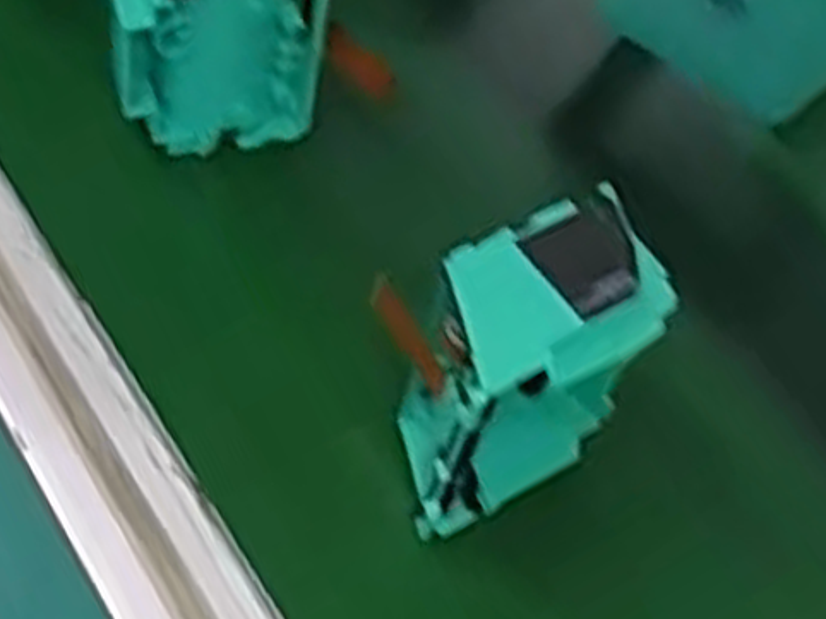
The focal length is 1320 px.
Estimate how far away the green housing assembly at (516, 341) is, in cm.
35.6
